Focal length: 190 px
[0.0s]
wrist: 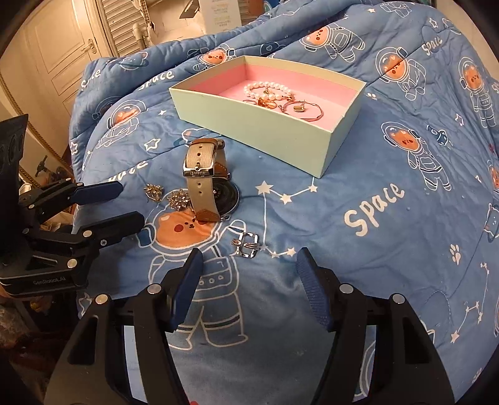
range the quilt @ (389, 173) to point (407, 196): 2.8 centimeters
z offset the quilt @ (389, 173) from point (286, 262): 2.9 centimeters
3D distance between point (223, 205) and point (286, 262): 6.4 centimeters
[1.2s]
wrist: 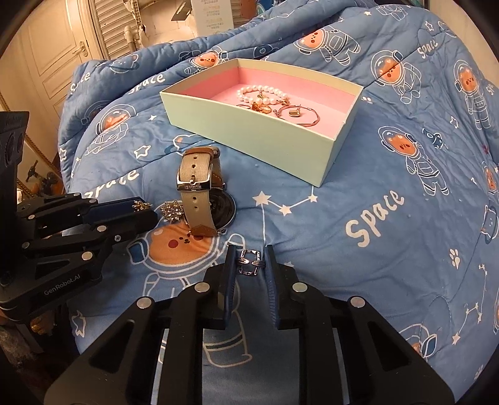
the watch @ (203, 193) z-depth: 10.1 centimeters
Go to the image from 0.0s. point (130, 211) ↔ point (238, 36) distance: 35.4 centimeters
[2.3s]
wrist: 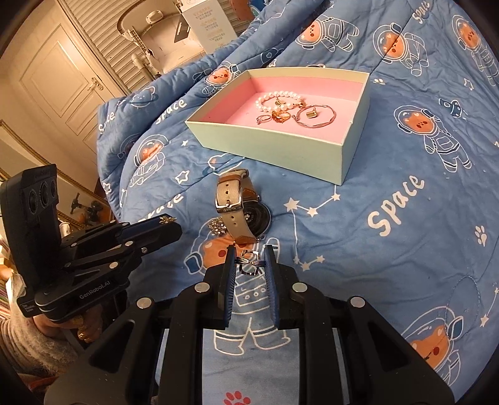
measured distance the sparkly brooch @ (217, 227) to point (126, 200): 19.6 centimeters
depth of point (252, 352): 10.4 centimeters
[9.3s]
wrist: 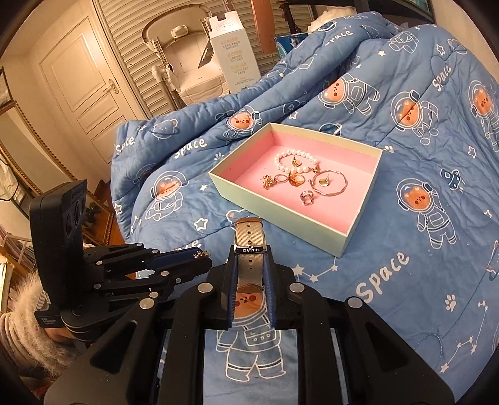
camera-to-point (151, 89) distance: 111.0 centimeters
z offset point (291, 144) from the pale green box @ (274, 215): 10.5 centimeters
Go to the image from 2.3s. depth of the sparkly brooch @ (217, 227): 17.7 centimeters
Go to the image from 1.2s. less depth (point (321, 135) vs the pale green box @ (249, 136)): point (321, 135)
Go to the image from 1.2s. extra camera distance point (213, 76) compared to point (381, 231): 11.2 centimeters
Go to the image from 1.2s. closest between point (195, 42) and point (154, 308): point (154, 308)
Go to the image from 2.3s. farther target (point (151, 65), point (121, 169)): point (151, 65)
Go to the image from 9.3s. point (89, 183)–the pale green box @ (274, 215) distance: 261.2 centimeters
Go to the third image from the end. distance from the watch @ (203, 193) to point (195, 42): 35.6 centimeters
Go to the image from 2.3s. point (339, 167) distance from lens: 13.8 centimeters
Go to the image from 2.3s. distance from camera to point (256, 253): 15.3 centimeters
